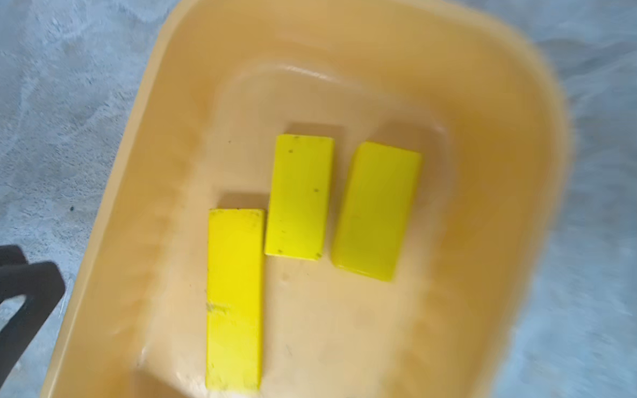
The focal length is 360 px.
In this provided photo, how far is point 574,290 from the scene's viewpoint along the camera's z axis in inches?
8.11

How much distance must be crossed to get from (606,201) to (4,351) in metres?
0.274

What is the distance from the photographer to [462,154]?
0.662 ft

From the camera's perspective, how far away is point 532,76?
155mm

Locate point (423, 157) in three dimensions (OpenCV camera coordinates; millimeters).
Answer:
(54, -20, 206)

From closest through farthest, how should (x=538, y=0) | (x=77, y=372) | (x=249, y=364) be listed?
1. (x=77, y=372)
2. (x=249, y=364)
3. (x=538, y=0)

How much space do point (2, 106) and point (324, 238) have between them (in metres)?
0.222

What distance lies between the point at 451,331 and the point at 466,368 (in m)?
0.021

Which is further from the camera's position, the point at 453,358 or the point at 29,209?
the point at 29,209

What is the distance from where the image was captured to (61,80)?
209 mm

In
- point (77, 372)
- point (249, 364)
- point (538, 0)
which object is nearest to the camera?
point (77, 372)

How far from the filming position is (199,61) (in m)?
0.172

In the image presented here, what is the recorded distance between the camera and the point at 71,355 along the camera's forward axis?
0.459ft

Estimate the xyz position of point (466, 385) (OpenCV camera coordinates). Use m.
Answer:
(0.056, 0.069, 0.152)

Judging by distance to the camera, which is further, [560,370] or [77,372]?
[560,370]

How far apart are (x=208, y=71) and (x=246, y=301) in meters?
0.114

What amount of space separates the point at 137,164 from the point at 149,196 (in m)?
0.022

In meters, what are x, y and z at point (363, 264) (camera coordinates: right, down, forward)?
(0.020, 0.030, 0.182)

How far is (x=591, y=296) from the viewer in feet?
0.677

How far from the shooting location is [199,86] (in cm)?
18.2

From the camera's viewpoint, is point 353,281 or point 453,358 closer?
point 453,358

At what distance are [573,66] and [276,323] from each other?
200 millimetres

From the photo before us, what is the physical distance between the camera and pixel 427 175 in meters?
0.206
